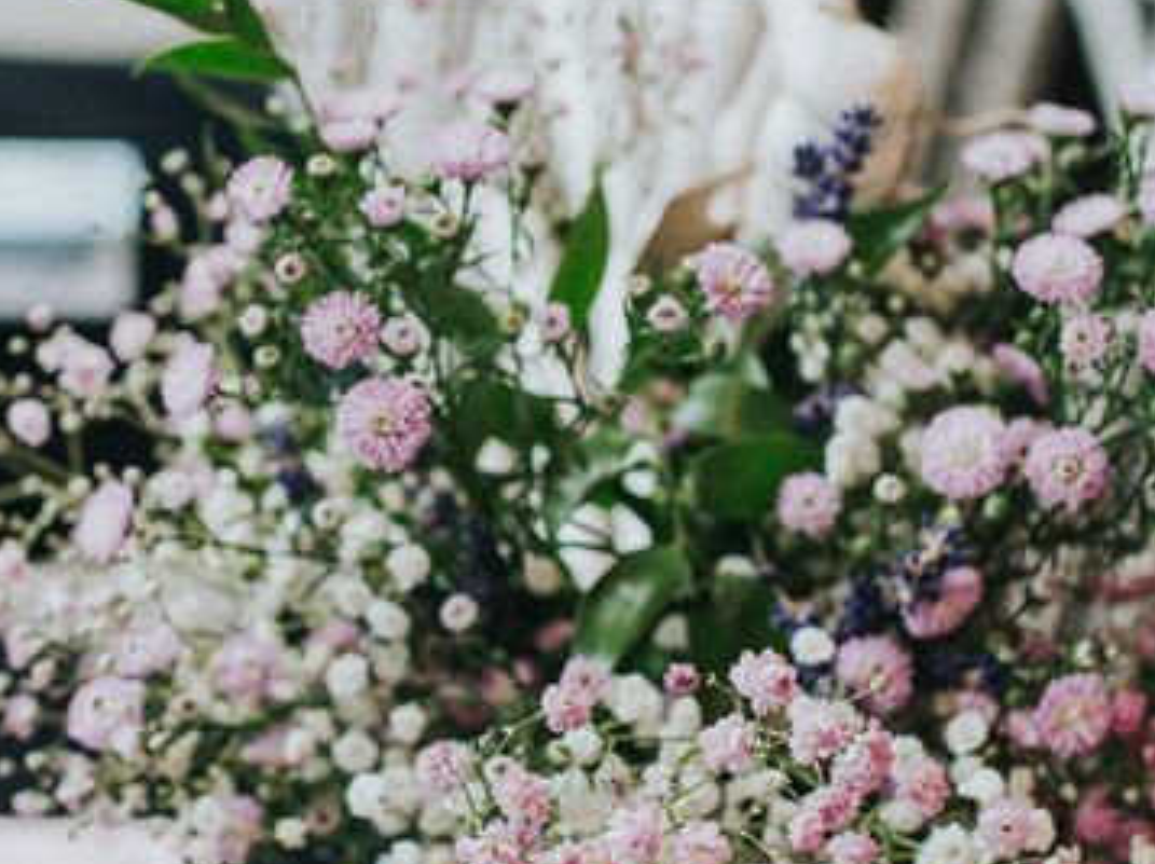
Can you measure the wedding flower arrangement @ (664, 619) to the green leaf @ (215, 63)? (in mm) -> 179 millimeters
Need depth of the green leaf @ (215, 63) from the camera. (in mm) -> 1042 millimeters
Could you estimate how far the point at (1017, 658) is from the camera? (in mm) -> 1043 millimeters
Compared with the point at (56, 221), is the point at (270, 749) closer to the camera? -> yep
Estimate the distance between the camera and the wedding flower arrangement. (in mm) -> 1072 millimeters
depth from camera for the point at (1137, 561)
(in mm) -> 1072 millimeters
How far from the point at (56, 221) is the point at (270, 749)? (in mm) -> 464 millimeters
